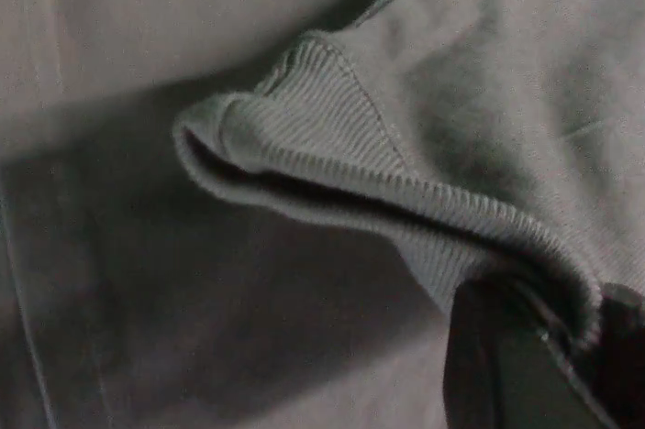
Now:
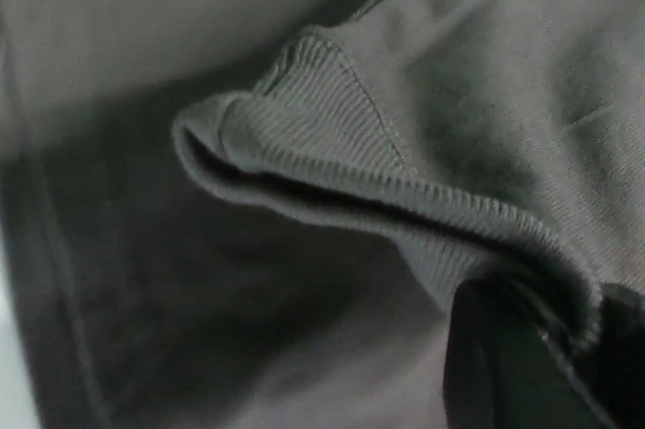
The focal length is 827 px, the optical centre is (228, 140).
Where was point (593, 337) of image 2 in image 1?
on the gripper
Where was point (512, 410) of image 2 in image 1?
on the gripper
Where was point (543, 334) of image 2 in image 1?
on the gripper
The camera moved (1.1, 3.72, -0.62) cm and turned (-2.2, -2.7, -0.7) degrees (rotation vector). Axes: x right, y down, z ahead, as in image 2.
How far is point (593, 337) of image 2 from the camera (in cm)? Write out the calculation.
Same point in image 1: it moves with the camera, so can't triangulate
Depth ≈ 10.4 cm
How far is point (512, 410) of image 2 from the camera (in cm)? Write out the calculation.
Same point in image 1: it moves with the camera, so can't triangulate
Depth ≈ 8.7 cm
